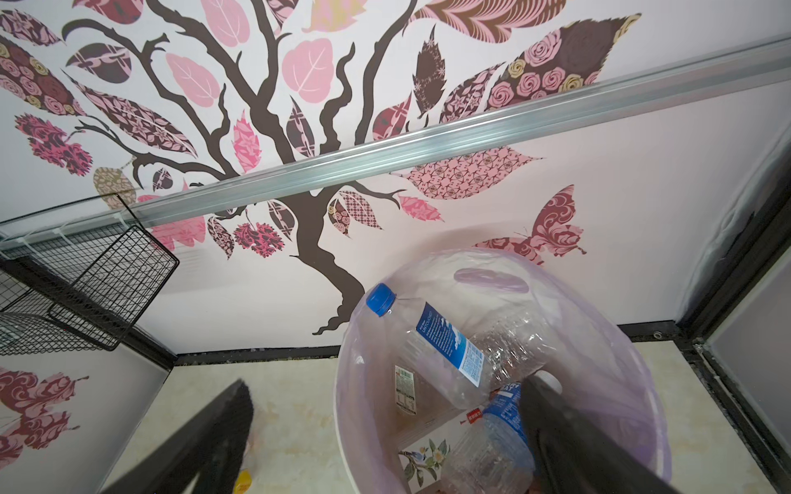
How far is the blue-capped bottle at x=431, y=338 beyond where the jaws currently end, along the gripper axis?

15.8 centimeters.

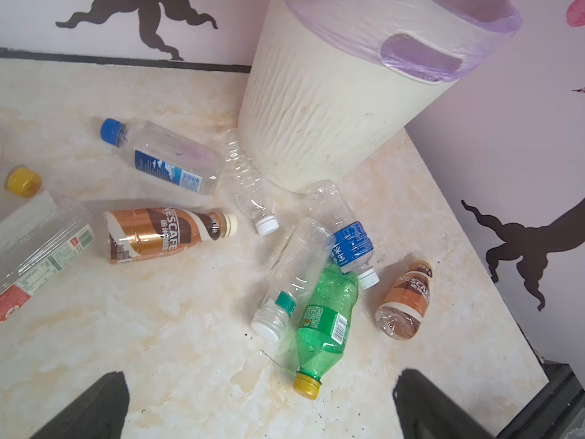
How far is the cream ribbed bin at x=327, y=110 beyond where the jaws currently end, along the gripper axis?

30.0 centimeters.

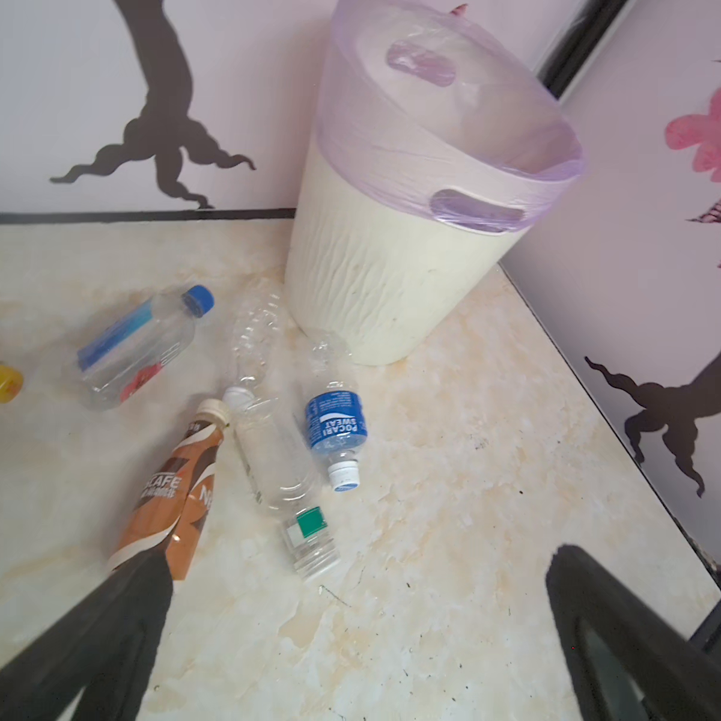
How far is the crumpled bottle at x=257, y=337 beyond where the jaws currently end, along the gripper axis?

39.2 centimeters.

